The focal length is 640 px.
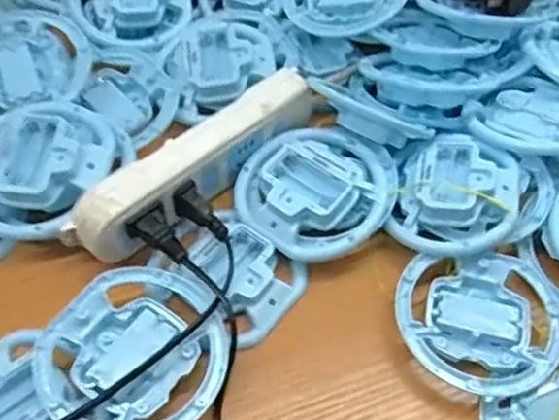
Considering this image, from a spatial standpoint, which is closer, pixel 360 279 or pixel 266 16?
pixel 360 279

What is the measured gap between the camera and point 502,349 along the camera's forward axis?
0.399m

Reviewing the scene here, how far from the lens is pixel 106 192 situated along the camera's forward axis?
1.337 feet

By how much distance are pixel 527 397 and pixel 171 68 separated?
35.7 centimetres

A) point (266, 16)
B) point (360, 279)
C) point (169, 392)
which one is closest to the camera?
point (169, 392)

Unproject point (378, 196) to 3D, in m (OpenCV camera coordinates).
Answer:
(0.069, -0.009, 0.438)

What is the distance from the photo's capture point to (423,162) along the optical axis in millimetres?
450

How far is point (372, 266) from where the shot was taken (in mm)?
442

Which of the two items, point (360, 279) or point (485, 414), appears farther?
point (360, 279)

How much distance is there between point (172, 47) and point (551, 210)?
1.056 feet

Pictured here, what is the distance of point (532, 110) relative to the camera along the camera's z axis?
0.481 meters

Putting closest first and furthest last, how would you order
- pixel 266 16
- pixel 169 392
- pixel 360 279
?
pixel 169 392
pixel 360 279
pixel 266 16

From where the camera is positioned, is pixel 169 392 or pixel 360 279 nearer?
pixel 169 392

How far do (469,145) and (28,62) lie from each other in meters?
0.337

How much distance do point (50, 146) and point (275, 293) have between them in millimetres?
178

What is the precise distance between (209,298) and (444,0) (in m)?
0.335

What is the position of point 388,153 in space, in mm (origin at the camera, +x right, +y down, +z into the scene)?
(80, -41, 464)

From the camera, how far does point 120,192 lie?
1.345 feet

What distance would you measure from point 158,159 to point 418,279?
0.188 m

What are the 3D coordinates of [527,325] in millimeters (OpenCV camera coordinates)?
(159, 74, 406)

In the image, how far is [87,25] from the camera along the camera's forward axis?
540mm

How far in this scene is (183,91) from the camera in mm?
499

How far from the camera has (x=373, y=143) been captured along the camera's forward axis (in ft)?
1.509
